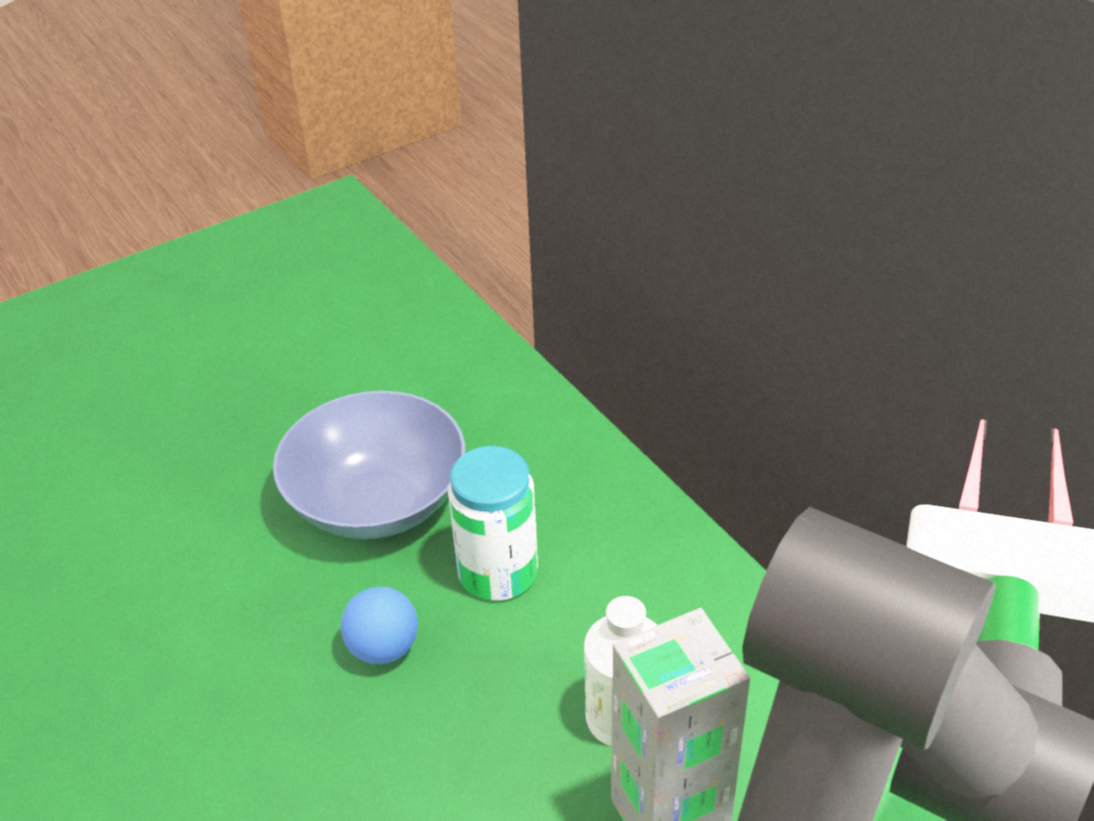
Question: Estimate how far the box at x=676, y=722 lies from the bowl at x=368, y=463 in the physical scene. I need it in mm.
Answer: About 547 mm

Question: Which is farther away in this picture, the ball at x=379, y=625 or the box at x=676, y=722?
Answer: The ball

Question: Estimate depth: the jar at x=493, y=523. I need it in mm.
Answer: About 1099 mm

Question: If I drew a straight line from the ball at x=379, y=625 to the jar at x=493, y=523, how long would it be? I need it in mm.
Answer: About 130 mm

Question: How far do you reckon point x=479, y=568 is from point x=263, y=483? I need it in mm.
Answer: About 282 mm

